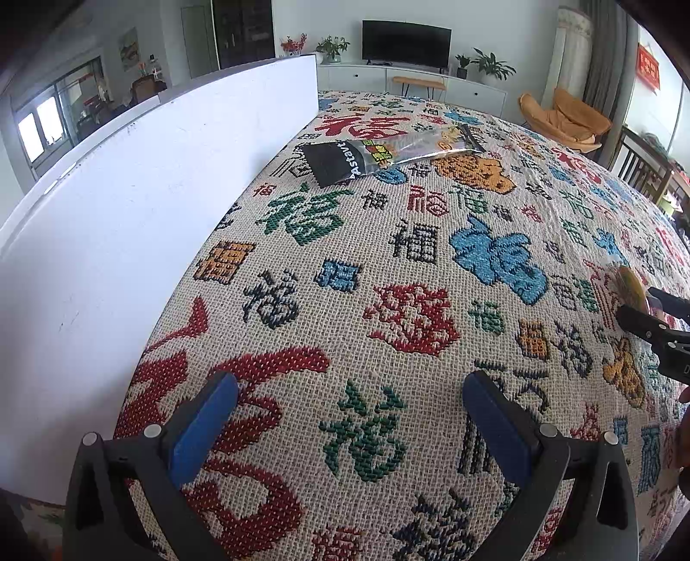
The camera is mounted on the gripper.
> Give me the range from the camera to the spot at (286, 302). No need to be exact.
about 5 inches
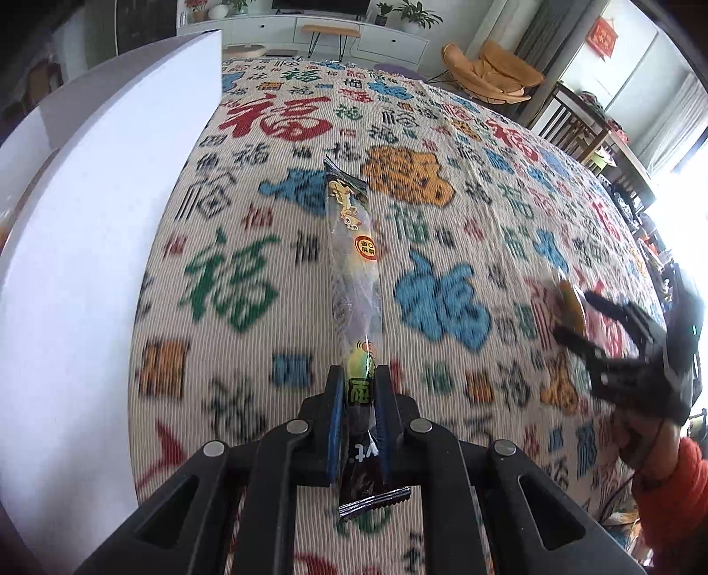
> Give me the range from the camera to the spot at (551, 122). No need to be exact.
about 57 inches
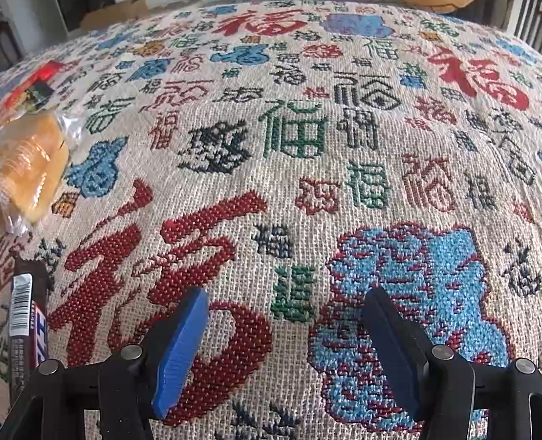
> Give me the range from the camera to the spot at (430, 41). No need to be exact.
about 11 inches
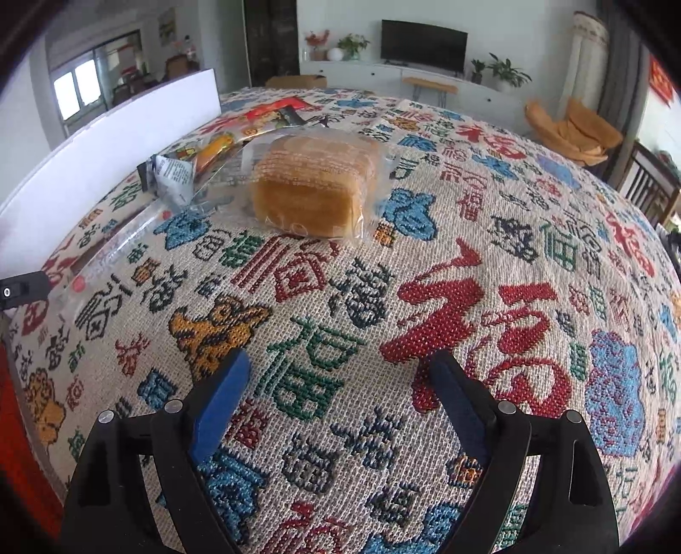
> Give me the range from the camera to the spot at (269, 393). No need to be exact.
about 4 inches
